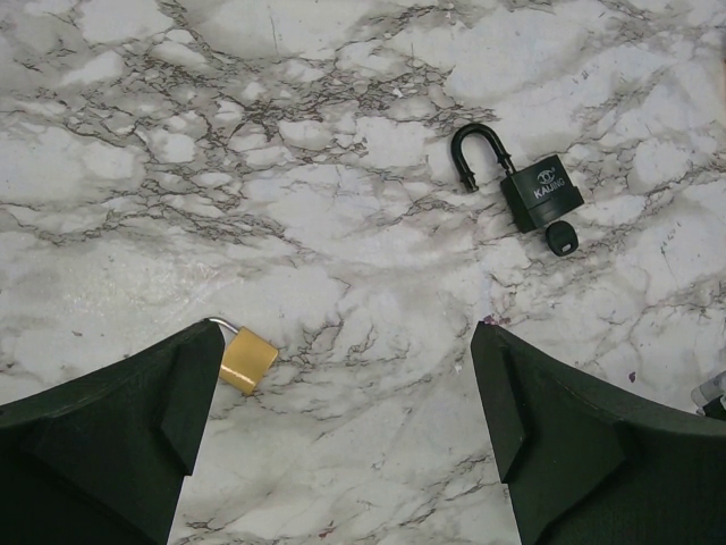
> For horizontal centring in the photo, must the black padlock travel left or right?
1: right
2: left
2: left
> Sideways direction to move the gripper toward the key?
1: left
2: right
2: right
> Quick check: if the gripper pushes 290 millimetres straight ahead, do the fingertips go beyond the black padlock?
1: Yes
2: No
1: Yes
